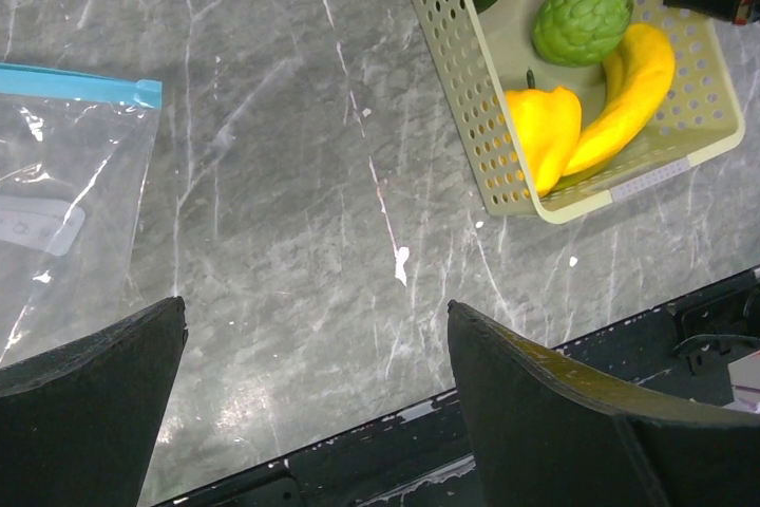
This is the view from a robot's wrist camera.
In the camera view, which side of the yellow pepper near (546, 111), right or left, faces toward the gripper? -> left
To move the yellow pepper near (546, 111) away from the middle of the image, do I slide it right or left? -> right
